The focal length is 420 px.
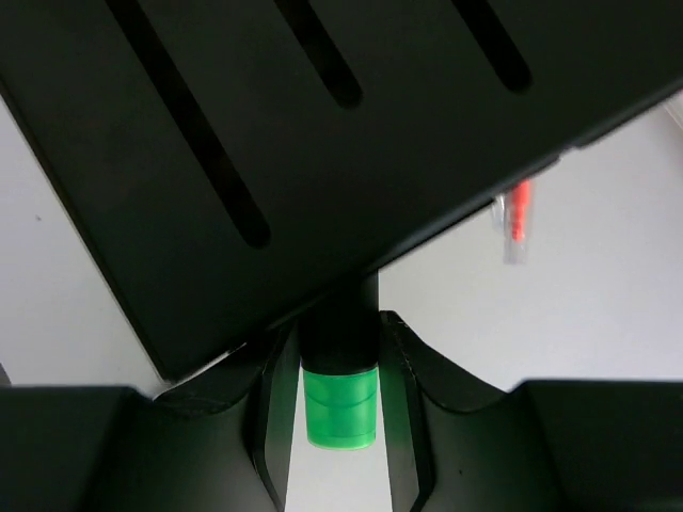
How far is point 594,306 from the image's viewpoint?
1.347 ft

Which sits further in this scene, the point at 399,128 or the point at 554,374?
the point at 554,374

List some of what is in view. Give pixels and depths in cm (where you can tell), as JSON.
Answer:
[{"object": "black container", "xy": [321, 159], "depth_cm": 8.7}, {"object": "green highlighter", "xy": [338, 408], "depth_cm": 13.7}, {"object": "thin red pen", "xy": [518, 220]}]

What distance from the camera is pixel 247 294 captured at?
0.088 m

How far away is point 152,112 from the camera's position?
0.090 m

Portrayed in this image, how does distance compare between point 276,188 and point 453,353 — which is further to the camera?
point 453,353

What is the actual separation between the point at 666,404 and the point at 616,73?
3.09 inches

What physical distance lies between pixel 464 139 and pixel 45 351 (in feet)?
1.499

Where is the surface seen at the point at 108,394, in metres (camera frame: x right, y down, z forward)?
(-0.019, 0.012, 0.034)

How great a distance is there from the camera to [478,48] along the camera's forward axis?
86 mm

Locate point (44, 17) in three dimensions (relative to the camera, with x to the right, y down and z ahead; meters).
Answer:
(-0.064, -0.052, 0.091)

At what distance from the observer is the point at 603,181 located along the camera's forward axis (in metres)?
0.404

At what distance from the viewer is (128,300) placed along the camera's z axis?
8.9 centimetres

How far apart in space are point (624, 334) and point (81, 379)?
531 millimetres

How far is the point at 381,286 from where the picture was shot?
0.434 metres

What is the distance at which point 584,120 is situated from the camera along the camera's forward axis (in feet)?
0.279

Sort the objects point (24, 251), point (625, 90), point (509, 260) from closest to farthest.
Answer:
point (625, 90) → point (24, 251) → point (509, 260)

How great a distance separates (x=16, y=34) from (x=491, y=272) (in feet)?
1.326
